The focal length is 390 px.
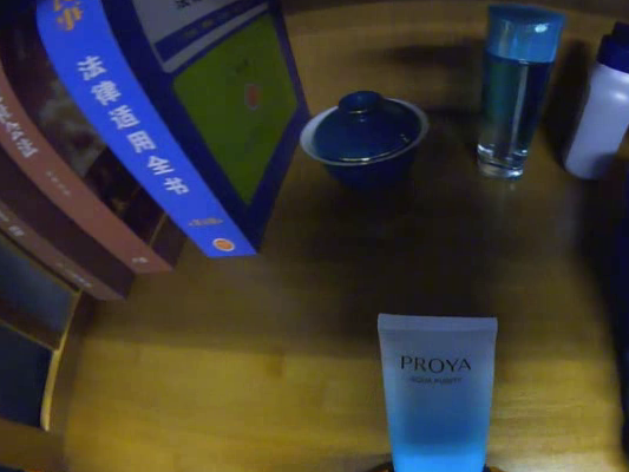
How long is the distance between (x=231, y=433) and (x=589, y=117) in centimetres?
28.5

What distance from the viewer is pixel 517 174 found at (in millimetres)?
225

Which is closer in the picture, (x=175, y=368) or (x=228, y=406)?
(x=228, y=406)

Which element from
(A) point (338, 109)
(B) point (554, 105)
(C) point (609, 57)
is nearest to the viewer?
(C) point (609, 57)

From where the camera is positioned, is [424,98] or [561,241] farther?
[424,98]

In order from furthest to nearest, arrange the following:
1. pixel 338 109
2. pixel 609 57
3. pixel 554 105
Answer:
pixel 554 105
pixel 338 109
pixel 609 57

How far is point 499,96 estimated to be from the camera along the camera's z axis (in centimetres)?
18.2

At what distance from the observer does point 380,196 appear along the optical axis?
24.5 cm

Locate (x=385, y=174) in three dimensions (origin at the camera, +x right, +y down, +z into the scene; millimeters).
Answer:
(40, -43, 227)

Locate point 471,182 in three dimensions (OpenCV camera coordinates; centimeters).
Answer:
(9.8, -4.3, 23.5)

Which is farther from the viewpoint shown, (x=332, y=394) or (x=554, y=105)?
(x=554, y=105)

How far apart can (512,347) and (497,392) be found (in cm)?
2.7

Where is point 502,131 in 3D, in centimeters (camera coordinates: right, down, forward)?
(10.3, -7.6, 20.3)

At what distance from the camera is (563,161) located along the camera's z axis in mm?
224

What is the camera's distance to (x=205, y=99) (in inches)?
7.15

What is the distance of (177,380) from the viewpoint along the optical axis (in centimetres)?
20.2

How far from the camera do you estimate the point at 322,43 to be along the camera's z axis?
263mm

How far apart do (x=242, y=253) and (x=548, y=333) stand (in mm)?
185

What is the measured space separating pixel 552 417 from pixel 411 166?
0.189m

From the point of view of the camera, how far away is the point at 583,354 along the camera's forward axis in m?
0.143

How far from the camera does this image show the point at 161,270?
260mm

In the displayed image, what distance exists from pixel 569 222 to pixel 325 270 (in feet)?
0.489

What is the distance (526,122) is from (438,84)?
0.352 feet
